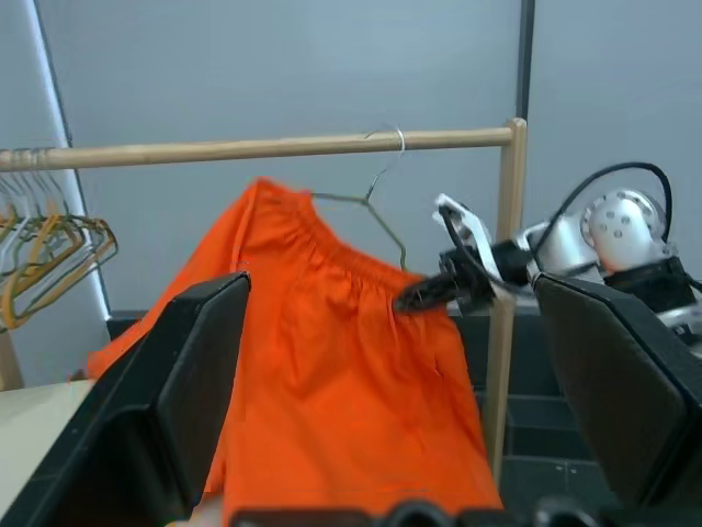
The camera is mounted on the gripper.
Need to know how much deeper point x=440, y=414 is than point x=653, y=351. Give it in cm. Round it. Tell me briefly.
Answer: 37 centimeters.
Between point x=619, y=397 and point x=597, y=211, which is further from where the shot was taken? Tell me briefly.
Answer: Point x=597, y=211 is farther.
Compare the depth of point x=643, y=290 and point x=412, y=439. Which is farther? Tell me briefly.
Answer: Point x=412, y=439 lies farther out.
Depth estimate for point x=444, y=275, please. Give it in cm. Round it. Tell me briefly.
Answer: 41 centimeters, roughly.
